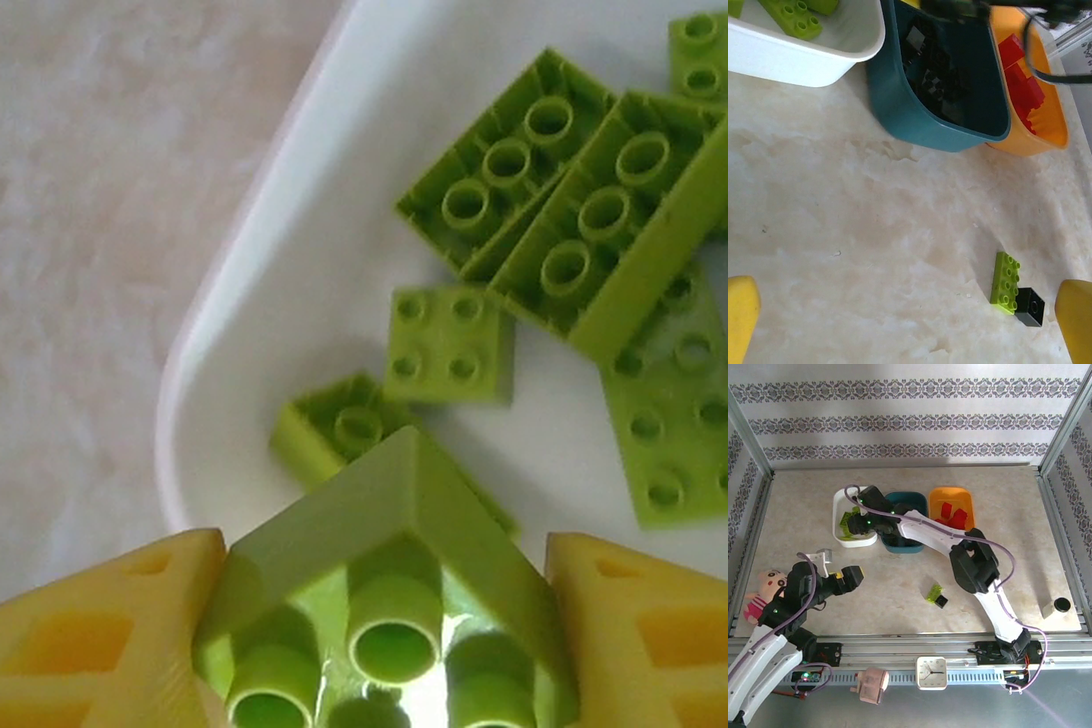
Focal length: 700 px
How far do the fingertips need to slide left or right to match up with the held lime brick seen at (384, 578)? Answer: Right: 1 millimeter.
